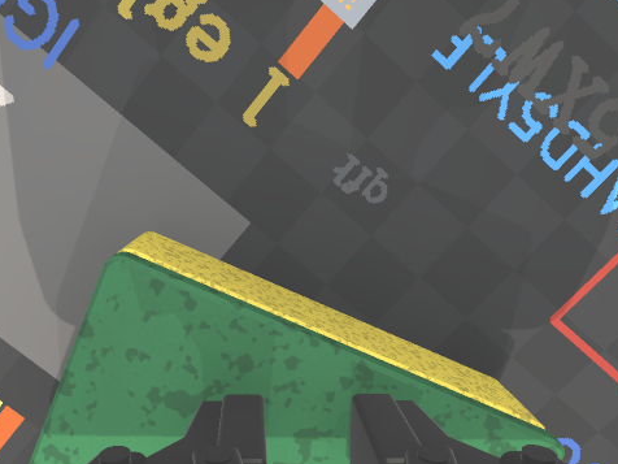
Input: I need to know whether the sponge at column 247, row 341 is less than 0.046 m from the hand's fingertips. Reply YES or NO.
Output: YES.
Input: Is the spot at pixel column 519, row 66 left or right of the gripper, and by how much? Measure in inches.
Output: Right by 2.0 in.
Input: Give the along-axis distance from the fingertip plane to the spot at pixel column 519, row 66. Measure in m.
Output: 0.034 m.
